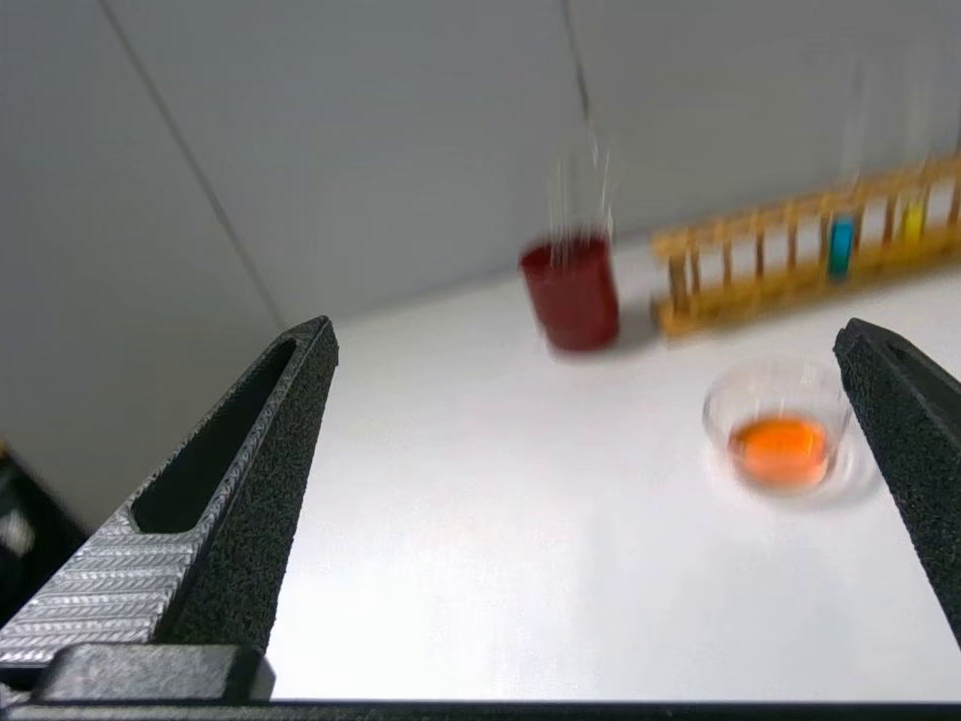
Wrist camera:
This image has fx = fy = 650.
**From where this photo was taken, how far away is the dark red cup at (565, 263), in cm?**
57.8

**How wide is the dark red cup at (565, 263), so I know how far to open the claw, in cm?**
7.1

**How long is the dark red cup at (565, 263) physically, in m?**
0.105

